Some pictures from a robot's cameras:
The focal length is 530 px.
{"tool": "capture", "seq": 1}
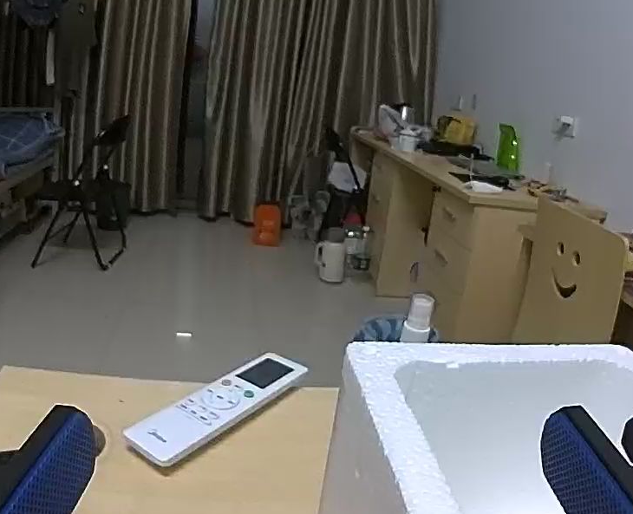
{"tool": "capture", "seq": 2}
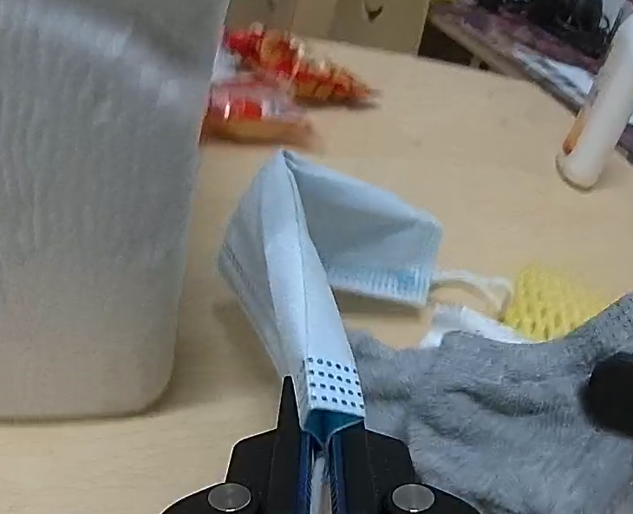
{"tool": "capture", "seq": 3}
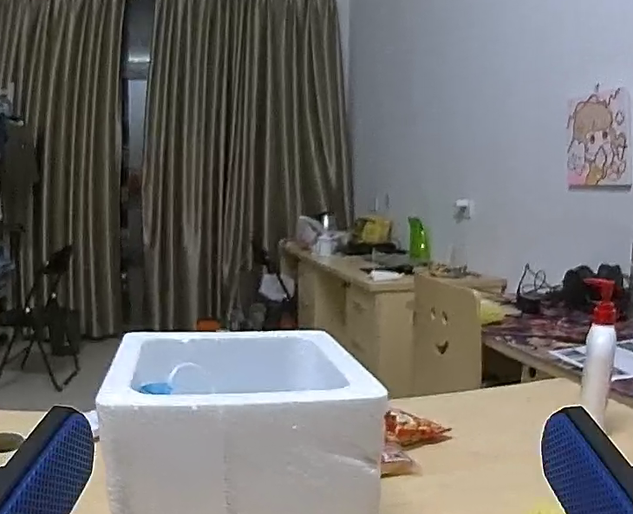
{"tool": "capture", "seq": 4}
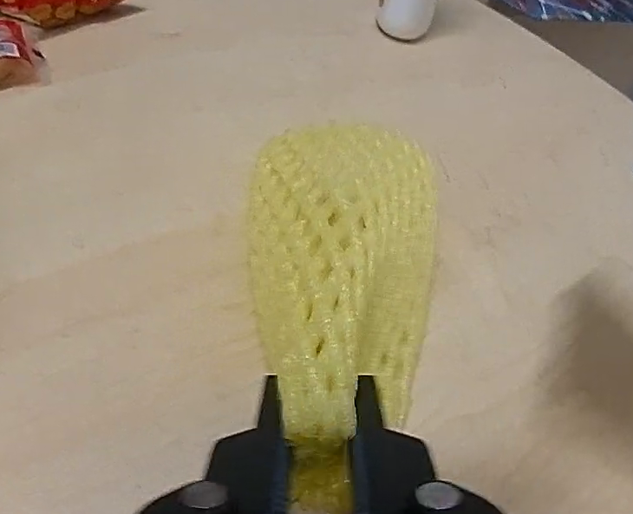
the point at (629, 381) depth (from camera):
16 cm
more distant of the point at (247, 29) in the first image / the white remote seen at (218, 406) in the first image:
the point at (247, 29) in the first image
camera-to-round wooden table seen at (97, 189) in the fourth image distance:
19 cm
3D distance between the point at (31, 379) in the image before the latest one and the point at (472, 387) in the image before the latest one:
257 cm
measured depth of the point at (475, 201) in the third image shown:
229 cm
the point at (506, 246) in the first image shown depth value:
170 cm
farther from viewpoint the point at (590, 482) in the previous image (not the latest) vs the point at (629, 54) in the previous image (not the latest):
the point at (629, 54) in the previous image (not the latest)
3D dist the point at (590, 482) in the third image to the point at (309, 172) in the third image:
391 cm
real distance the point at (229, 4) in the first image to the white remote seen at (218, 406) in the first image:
334 cm
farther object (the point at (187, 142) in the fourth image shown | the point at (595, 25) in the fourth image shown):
the point at (595, 25) in the fourth image shown
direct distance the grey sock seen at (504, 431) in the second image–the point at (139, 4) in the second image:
13 cm
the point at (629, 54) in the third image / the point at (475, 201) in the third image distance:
106 cm
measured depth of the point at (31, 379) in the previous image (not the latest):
272 cm
